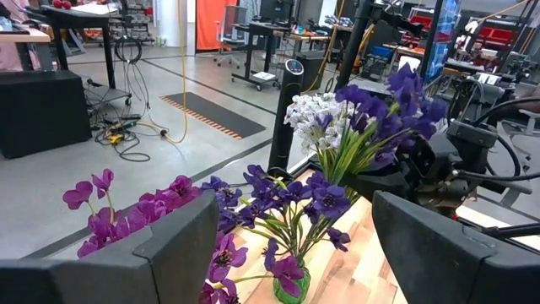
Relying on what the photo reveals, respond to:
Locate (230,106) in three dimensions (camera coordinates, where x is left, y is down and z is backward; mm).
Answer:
(552, -633, -3634)

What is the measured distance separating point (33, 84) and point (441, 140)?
261.6 centimetres

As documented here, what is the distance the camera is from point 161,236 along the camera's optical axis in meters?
0.07

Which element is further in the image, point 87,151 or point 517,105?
point 87,151

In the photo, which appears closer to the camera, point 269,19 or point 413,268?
point 413,268

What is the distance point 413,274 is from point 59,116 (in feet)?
9.19

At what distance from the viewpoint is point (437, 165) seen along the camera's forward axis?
337 millimetres

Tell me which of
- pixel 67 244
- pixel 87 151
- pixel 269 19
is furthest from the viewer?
pixel 269 19

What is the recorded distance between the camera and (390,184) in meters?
0.35

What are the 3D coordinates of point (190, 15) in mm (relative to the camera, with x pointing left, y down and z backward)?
(1603, -2711, -5301)

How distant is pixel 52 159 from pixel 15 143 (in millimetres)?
252

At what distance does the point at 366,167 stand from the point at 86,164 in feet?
8.03

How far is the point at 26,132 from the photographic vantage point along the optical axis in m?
2.08

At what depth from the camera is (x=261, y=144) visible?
2846 mm

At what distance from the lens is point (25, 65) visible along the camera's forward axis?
8.120 ft

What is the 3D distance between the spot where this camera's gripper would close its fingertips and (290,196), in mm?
170

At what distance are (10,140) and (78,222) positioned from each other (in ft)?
3.23

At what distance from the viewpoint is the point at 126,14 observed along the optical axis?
2.68m

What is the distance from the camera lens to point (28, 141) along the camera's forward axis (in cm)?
211.7

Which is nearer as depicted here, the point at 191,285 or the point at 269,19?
the point at 191,285

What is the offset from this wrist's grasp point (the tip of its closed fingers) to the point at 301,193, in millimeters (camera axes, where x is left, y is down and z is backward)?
(-20, 21, -171)

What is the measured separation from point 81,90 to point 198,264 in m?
2.75

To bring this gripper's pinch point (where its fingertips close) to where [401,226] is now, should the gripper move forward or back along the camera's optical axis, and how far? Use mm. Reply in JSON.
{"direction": "back", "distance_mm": 24}

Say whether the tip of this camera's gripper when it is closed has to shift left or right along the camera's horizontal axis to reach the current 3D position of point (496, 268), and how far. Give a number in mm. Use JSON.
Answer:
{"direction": "right", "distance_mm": 35}

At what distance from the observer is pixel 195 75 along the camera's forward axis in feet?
15.11

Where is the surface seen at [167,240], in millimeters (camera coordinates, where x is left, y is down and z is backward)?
(25, 21, -66)

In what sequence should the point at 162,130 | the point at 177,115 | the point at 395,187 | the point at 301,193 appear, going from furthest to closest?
the point at 177,115 > the point at 162,130 > the point at 395,187 > the point at 301,193
